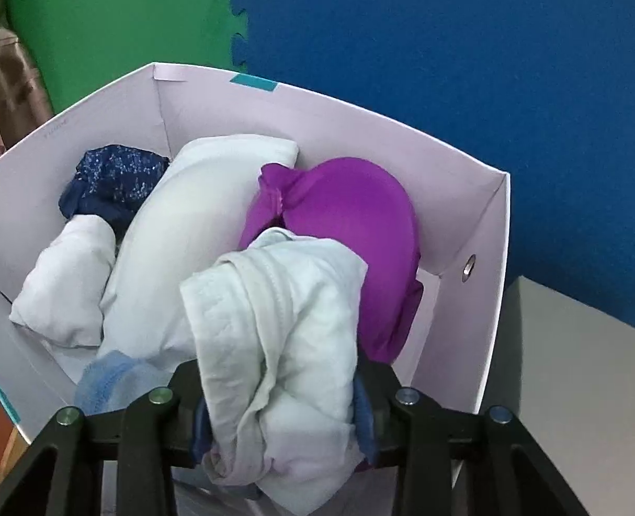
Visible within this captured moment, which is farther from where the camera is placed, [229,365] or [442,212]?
[442,212]

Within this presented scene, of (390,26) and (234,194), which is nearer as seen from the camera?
(234,194)

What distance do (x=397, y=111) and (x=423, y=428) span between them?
13.71 inches

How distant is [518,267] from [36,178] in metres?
0.59

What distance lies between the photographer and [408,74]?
11.67 inches

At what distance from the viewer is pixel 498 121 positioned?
0.30 meters

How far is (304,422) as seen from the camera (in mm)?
84

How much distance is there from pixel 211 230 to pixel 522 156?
0.35 meters

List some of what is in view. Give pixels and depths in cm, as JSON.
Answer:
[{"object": "purple garment", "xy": [340, 222], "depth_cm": 13.1}, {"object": "white box", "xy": [487, 305], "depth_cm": 12.8}]

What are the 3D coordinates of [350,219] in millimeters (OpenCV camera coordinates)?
(14, -16, 133)

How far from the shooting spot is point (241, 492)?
0.12 metres

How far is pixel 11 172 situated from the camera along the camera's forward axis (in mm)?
133

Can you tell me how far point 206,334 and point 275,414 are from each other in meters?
0.03

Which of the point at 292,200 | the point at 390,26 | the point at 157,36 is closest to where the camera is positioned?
the point at 292,200

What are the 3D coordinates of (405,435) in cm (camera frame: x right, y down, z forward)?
(2.3, 4.5, 7.1)

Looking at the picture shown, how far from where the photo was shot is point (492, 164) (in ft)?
1.11

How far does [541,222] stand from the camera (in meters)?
0.36

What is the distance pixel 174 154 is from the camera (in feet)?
0.88
